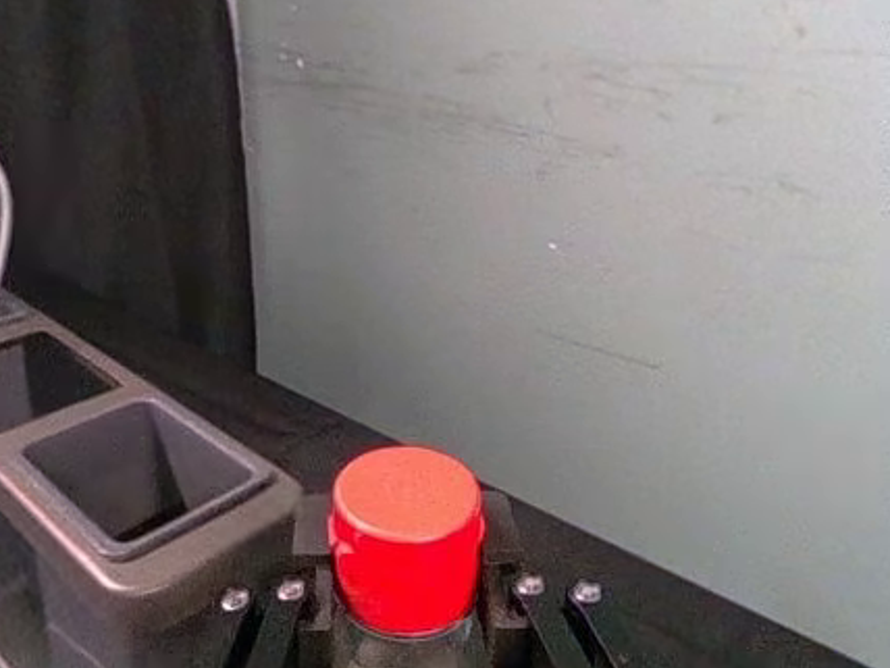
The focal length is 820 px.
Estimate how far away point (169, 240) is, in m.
1.003
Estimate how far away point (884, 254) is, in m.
0.578
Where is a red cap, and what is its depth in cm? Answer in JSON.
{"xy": [404, 521], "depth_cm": 12.9}
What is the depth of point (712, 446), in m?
0.702
